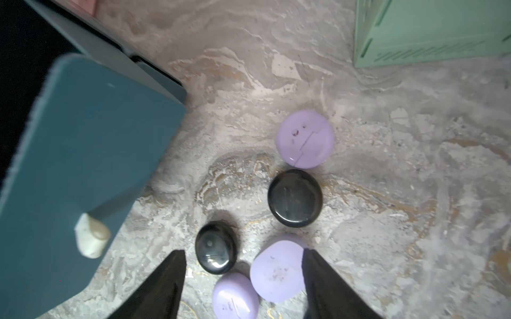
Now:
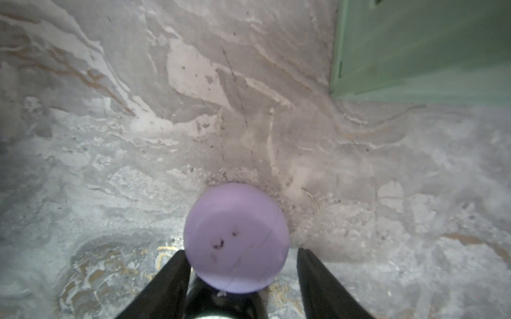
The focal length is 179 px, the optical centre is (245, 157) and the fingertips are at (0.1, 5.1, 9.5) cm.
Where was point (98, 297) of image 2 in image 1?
[218, 192]
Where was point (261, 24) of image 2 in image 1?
[316, 42]
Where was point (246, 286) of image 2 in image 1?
[308, 161]
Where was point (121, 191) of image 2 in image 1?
[241, 126]
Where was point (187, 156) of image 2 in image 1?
[277, 105]
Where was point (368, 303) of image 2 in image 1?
[396, 195]
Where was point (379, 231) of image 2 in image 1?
[396, 140]
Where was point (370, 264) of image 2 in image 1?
[393, 164]
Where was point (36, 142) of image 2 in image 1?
[206, 106]
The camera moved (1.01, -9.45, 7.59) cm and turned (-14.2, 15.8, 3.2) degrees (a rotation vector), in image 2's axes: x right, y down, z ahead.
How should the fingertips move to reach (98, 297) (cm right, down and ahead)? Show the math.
Same point in image 1: (218, 192)
Lens distortion: small
Corrected for the turn = (218, 192) rotated by (14.2, -15.8, -3.2) degrees = (166, 151)
Shift in y = 151 - 297 = -146 px
Pixels from centre = 151 - 157 = -6 px
Depth = (focal length * move down - pixels from centre * move ahead) / shift = (179 * (-9.45) - (-6) * 7.59) / (-146) = (-1691.55 - (-45.54)) / (-146) = -1646.01 / (-146) = 11.3 cm
Right of the camera: about -9.3 cm
Down from the camera: about 8.4 cm
Offset = (right, down, depth) - fingertips = (-9.3, 8.4, 11.3) - (0.1, 5.1, 9.5) = (-9.4, 3.3, 1.8) cm
If I closed now, would that point be between the fingertips? no
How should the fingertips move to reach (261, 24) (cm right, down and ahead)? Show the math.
Same point in image 1: (316, 42)
Lens distortion: small, but non-square pixels can throw off triangulation
Estimated depth: about 7.9 cm
Right of the camera: about 0.7 cm
Down from the camera: about -5.5 cm
Offset = (right, down, depth) - fingertips = (0.7, -5.5, 7.9) - (0.1, 5.1, 9.5) = (0.6, -10.6, -1.6) cm
If I closed now, would that point be between the fingertips? no
